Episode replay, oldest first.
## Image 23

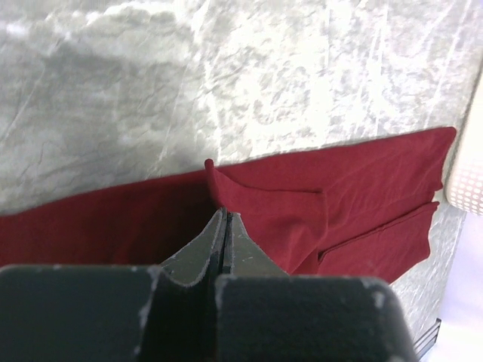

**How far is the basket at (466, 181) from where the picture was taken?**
20.8 inches.

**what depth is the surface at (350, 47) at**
11.5 inches.

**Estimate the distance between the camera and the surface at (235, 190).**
9.3 inches.

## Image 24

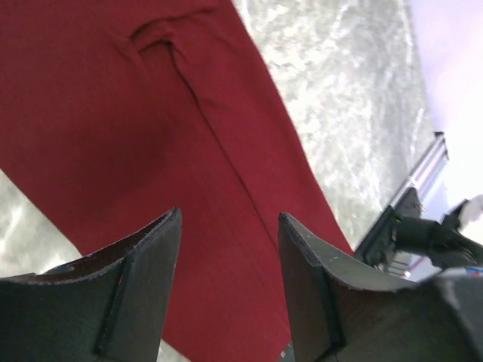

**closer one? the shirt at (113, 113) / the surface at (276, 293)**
The shirt at (113, 113).

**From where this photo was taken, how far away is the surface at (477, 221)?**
15.2 inches.

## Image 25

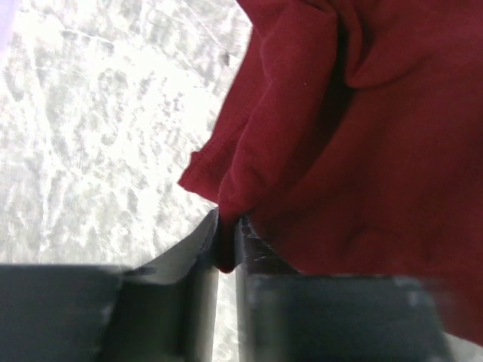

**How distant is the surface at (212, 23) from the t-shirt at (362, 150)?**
5.9 inches.

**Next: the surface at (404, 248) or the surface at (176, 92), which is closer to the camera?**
The surface at (404, 248).

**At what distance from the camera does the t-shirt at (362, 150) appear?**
6.4 inches.

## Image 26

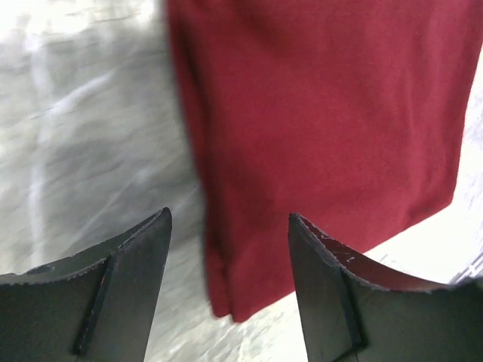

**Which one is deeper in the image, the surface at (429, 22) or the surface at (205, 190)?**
The surface at (429, 22).

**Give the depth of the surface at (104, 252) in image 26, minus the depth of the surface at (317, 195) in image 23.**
-7.9 inches.

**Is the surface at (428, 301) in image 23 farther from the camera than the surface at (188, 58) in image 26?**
Yep.

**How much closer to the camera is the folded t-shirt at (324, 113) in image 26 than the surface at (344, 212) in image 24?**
9.7 inches.

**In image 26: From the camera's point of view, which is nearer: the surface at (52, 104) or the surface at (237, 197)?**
The surface at (52, 104).

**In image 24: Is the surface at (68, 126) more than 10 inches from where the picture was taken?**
Nope.

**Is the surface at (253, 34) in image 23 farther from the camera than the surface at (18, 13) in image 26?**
Yep.

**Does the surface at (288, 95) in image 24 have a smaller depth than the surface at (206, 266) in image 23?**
Nope.

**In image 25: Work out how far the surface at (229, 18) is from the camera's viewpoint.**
8.5 inches.

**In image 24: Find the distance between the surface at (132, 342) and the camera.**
3.4 inches.

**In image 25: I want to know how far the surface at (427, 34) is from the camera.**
5.6 inches.

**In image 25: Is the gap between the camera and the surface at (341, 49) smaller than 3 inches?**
Nope.

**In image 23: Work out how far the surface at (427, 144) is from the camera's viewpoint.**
17.4 inches.

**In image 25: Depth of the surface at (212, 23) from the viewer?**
8.8 inches.

